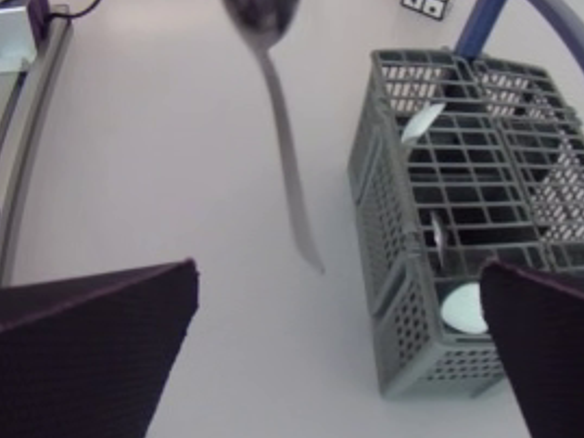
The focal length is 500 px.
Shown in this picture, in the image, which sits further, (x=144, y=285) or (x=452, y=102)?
(x=452, y=102)

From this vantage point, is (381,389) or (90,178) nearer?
(381,389)

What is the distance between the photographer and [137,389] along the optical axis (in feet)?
0.278

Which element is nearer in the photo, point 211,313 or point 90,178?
point 211,313

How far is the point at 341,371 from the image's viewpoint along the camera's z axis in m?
0.323

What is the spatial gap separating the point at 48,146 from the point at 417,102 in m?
0.323

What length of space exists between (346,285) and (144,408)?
0.283 metres

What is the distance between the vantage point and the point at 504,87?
320mm

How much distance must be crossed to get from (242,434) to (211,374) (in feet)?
0.149

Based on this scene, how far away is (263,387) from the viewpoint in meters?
0.313

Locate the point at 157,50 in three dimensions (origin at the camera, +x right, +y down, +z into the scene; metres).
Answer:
(-0.149, -0.177, 0.498)

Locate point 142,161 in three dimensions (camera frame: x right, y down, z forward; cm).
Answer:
(-13.0, -4.7, 41.1)

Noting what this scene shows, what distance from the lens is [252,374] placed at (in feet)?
1.043

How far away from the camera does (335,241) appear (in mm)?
383

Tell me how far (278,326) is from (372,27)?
1.288 ft

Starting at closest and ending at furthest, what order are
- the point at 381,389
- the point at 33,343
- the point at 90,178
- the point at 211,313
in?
the point at 33,343 → the point at 381,389 → the point at 211,313 → the point at 90,178

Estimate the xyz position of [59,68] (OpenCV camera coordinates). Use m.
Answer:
(-0.251, -0.150, 0.467)

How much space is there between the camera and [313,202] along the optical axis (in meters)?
0.402

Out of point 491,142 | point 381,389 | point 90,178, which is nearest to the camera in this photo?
point 491,142

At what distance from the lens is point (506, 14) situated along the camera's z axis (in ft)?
2.041

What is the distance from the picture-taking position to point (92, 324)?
0.230ft

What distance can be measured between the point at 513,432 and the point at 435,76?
0.263 meters

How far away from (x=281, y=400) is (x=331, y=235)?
0.137 metres
